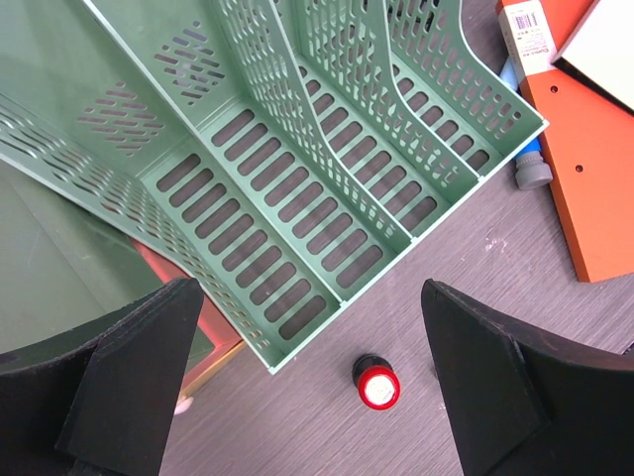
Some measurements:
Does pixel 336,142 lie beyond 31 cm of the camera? Yes.
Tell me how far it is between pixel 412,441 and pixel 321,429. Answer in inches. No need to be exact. A string stretched from pixel 412,441 to pixel 321,429 would measure 4 in.
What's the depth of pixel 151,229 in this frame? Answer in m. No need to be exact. Pixel 151,229 is at a depth of 0.32 m.
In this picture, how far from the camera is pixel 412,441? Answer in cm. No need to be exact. The estimated depth of pixel 412,441 from the camera is 38 cm.
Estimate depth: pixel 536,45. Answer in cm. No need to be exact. From the lens, pixel 536,45 is about 41 cm away.
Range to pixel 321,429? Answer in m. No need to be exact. The distance from the camera to pixel 321,429 is 0.39 m.
